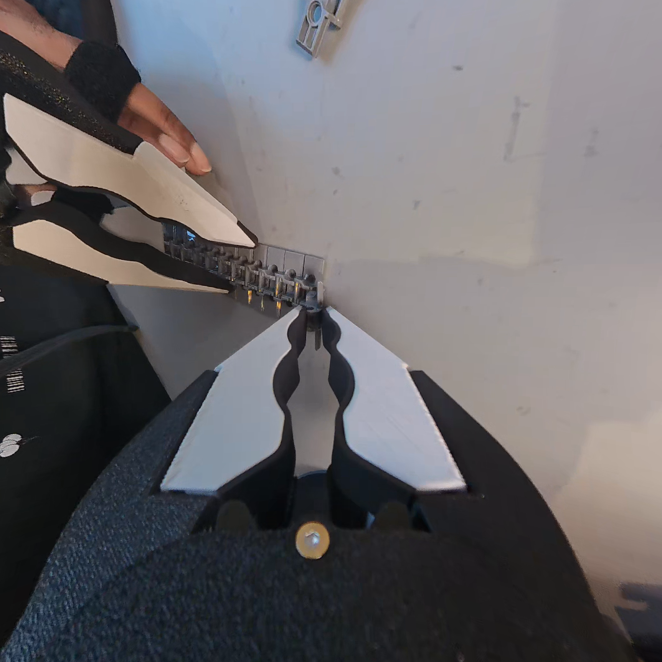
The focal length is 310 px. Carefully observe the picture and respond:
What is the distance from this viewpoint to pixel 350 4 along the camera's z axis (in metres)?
0.119

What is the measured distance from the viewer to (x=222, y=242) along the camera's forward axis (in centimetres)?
15.8

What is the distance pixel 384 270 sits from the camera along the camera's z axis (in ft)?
0.460

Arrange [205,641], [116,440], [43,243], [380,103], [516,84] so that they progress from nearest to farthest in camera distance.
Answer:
1. [205,641]
2. [516,84]
3. [380,103]
4. [43,243]
5. [116,440]

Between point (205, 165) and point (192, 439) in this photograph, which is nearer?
point (192, 439)

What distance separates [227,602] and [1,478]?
277mm

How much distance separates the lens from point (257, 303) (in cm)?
18.9

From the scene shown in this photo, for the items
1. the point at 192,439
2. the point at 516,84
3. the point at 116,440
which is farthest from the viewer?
the point at 116,440

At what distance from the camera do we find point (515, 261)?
0.114 m

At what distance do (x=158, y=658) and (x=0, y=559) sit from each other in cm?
28.2

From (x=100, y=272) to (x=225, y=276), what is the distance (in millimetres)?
64

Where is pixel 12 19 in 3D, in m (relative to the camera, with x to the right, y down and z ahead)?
(-0.125, -0.121, 0.118)

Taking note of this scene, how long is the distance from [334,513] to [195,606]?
0.151m

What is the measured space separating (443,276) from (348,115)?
0.253ft

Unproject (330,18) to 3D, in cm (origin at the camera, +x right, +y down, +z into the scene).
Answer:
(-0.1, -11.4, 11.7)

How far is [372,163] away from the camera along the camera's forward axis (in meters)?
0.130

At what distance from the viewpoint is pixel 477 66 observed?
10.5cm

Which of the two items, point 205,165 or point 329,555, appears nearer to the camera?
point 329,555

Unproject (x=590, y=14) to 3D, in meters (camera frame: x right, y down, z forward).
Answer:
(0.070, -0.085, 0.090)

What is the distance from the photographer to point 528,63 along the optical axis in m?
0.099

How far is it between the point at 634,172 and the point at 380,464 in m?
0.108

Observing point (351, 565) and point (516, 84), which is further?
point (516, 84)

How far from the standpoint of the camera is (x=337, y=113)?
0.435 ft
